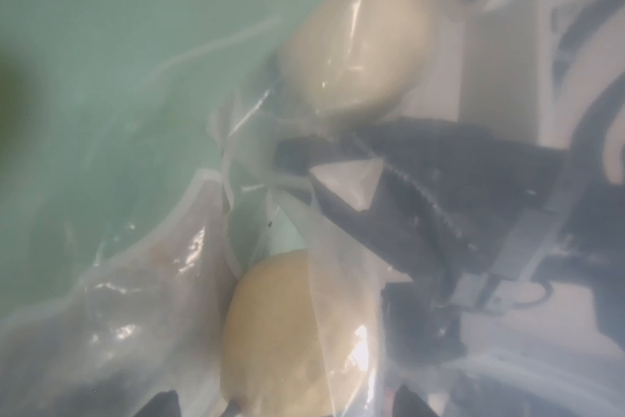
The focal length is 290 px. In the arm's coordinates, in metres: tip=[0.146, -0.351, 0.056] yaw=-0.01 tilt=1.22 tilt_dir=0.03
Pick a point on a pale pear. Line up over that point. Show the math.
Pale pear: pixel (279, 339)
Where the gripper would land: (174, 360)
Gap right in the image ≈ 0.016 m
Gap up in the image ≈ 0.007 m
Image right, in the arm's axes = (cos(yaw), sin(yaw)) = (cos(-0.01), sin(-0.01)) = (1.000, -0.010)
Image up, in the arm's axes = (-sin(yaw), cos(yaw)) = (0.010, 1.000)
Move = gap right × image right + gap up × image up = 0.016 × (1.000, -0.010) + 0.007 × (0.010, 1.000) = (0.016, 0.007) m
New position = tip + move = (0.146, -0.351) + (0.016, 0.007) = (0.162, -0.344) m
Distance to move = √(0.016² + 0.007²) = 0.017 m
Lined up before the move (within 0.02 m)? 0.017 < 0.02, so yes
